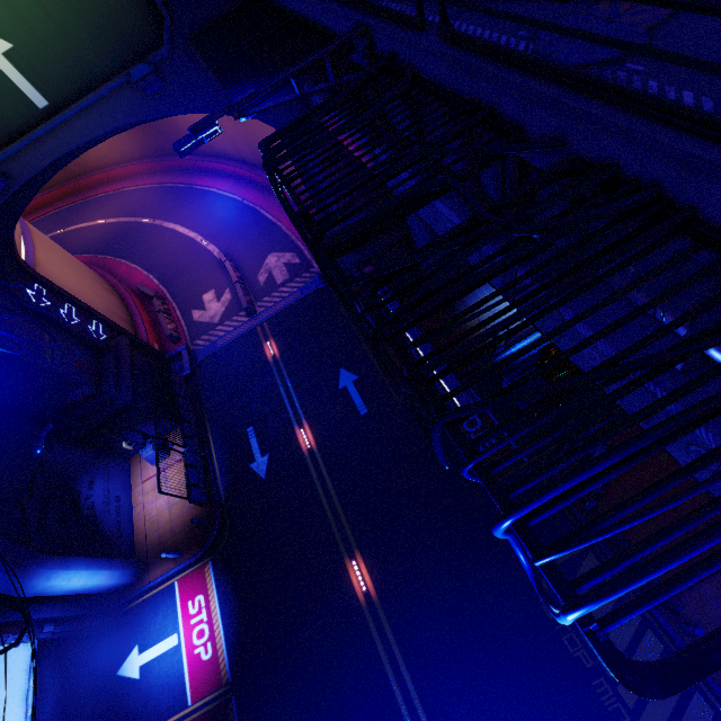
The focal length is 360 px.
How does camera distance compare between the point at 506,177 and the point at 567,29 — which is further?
the point at 506,177

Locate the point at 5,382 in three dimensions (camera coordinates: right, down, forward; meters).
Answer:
(-13.96, 0.86, 14.16)

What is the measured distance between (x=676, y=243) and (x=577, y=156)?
3.52 feet

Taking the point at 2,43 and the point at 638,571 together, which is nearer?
the point at 638,571

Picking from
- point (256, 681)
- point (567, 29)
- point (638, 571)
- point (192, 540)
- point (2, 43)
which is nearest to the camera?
point (638, 571)

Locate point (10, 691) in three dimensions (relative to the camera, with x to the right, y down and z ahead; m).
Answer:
(-11.39, 10.76, 11.73)

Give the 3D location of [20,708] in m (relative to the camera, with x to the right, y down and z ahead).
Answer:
(-11.11, 11.37, 11.79)

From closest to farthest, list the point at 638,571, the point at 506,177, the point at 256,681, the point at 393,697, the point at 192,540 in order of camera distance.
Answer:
1. the point at 638,571
2. the point at 506,177
3. the point at 393,697
4. the point at 256,681
5. the point at 192,540

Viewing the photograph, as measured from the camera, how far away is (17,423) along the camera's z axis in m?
15.2

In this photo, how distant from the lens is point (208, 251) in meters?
27.7

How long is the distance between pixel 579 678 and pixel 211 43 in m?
19.6

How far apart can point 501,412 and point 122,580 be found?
697 inches

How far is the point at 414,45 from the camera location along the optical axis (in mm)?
4312

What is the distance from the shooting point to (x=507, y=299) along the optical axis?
2559mm

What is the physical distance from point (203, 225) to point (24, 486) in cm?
2247

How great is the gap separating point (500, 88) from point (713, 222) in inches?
87.2

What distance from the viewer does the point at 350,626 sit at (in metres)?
12.9

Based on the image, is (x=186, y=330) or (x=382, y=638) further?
(x=186, y=330)

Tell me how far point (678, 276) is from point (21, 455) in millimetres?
20710

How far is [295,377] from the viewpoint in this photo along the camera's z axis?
62.7ft

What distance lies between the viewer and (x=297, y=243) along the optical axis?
2462 cm

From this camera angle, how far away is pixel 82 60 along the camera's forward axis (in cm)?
850

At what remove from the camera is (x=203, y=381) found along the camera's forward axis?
2117 cm
